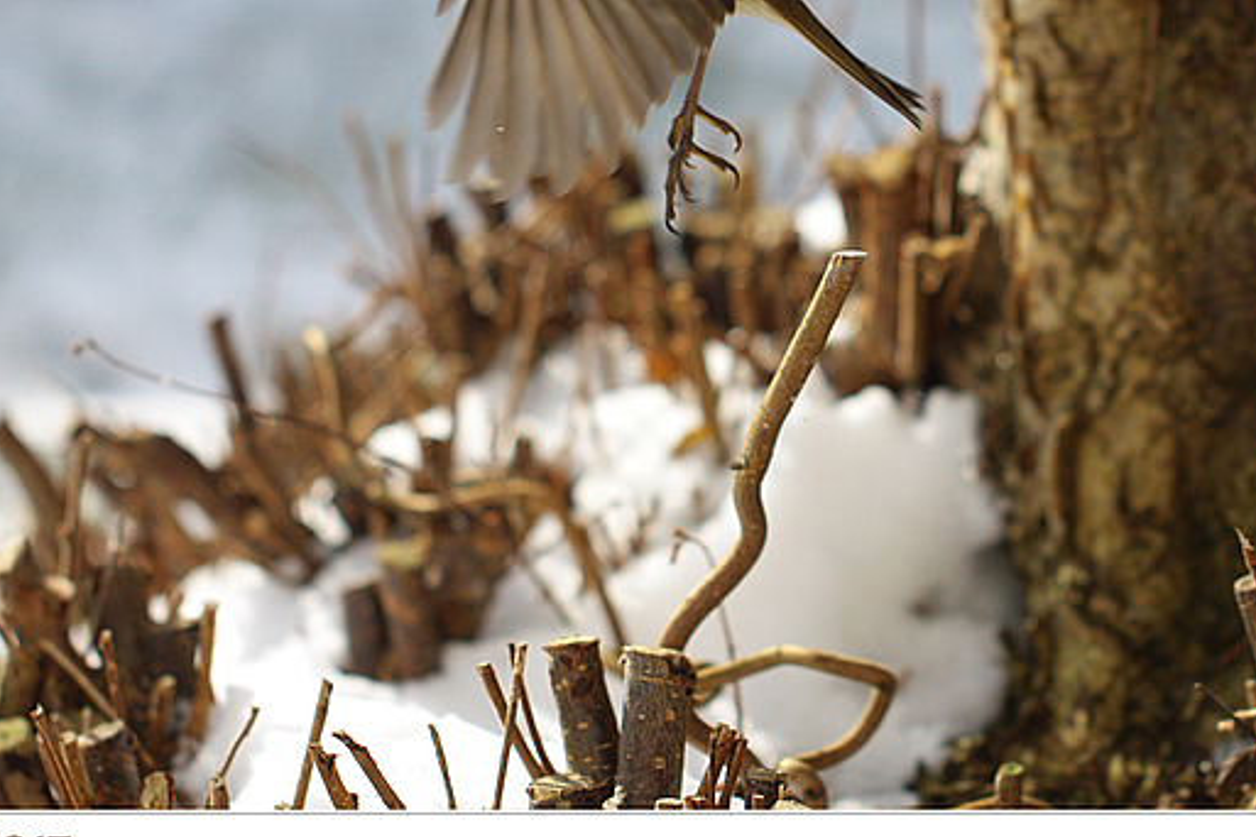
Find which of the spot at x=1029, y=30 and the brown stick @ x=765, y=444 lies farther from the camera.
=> The spot at x=1029, y=30.
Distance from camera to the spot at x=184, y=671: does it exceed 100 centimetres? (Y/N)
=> N.
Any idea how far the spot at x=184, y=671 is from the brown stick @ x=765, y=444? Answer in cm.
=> Approx. 20.6 centimetres.
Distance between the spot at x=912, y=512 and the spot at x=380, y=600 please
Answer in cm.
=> Approx. 16.3 centimetres.
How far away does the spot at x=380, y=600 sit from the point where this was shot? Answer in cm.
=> Approx. 50.7 centimetres.
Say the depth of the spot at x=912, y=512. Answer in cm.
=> Approx. 53.9 centimetres.
